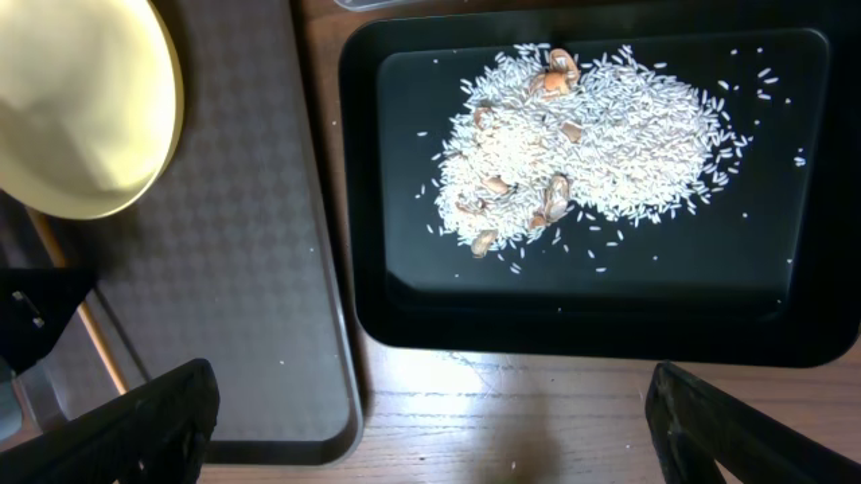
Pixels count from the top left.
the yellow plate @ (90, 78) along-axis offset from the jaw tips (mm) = 245
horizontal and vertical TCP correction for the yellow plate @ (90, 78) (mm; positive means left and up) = +234, +49
